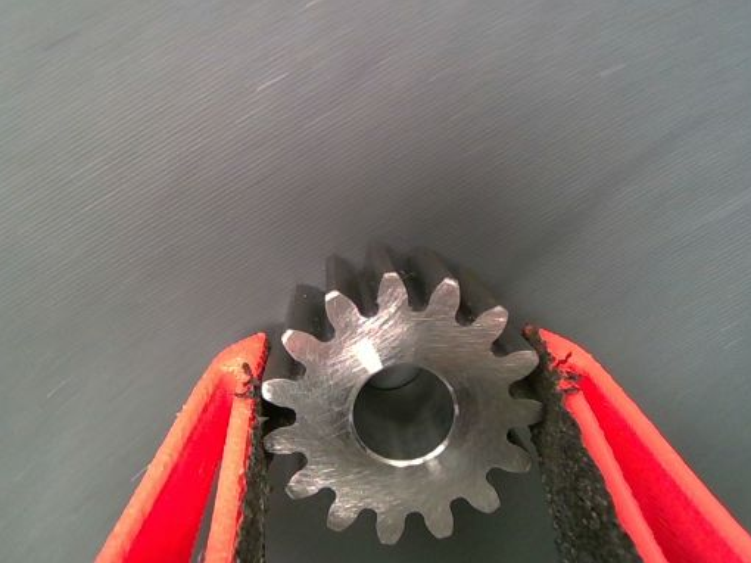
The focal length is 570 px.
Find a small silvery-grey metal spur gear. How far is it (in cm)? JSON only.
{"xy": [402, 403], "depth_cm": 9.2}
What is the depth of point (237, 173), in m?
0.097
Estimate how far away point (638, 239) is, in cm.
10.2
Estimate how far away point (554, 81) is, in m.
0.098
